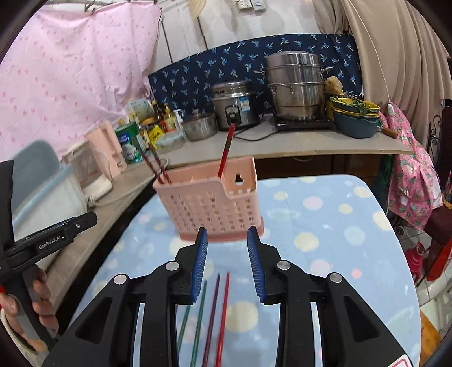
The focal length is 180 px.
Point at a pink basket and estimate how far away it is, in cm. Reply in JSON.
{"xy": [223, 205], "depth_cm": 30.2}
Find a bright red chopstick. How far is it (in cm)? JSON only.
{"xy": [226, 287], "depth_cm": 25.8}
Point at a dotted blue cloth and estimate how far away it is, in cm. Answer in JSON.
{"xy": [327, 224], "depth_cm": 30.9}
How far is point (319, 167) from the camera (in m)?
0.672
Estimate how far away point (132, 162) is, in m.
0.814
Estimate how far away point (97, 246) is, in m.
0.369
